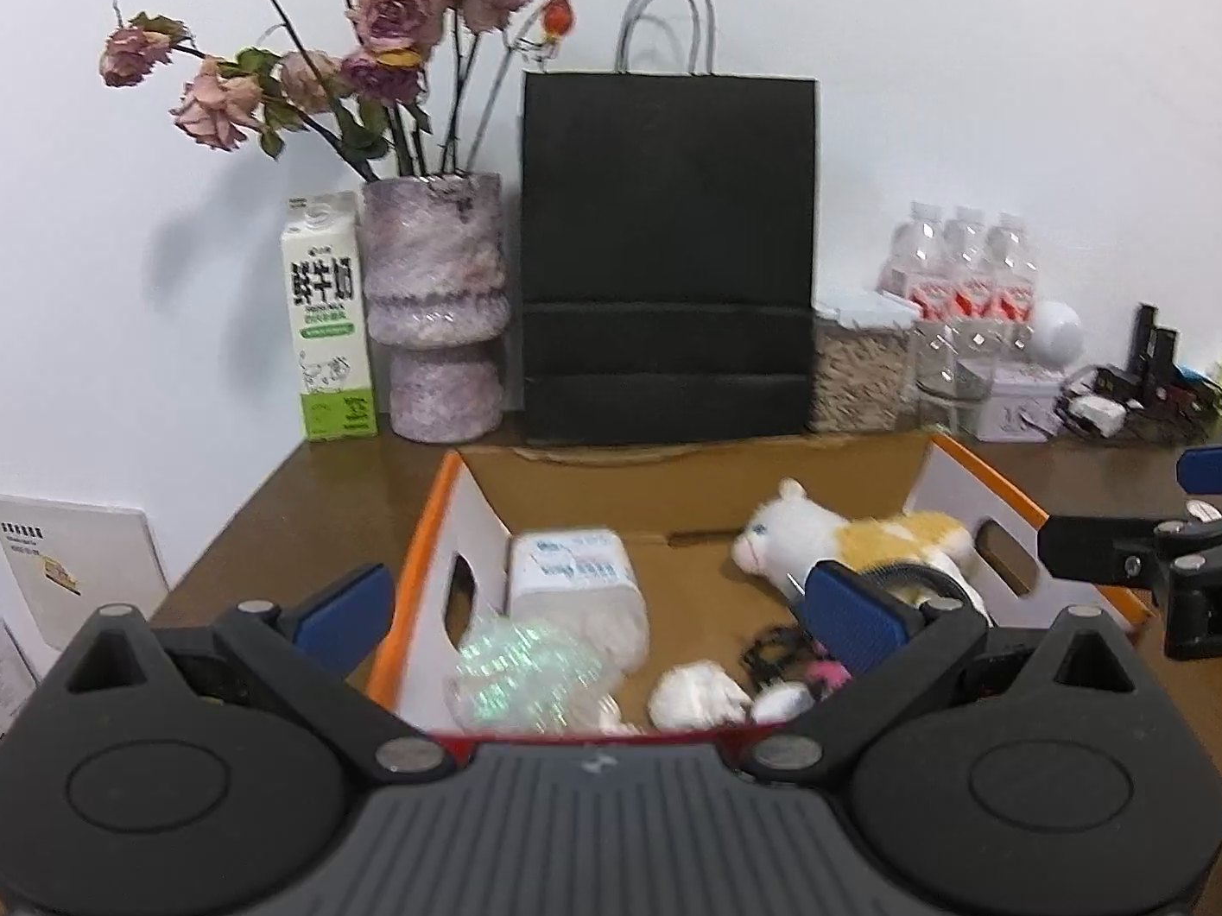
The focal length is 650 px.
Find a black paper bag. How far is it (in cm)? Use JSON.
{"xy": [667, 262], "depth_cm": 53.3}
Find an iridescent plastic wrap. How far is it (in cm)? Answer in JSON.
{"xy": [521, 672], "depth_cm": 22.7}
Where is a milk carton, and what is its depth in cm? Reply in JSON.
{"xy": [328, 323], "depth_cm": 55.8}
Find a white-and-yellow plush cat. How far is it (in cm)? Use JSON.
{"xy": [849, 534], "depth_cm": 31.8}
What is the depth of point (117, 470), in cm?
71.6
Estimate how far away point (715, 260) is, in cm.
53.1
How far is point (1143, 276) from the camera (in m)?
0.639
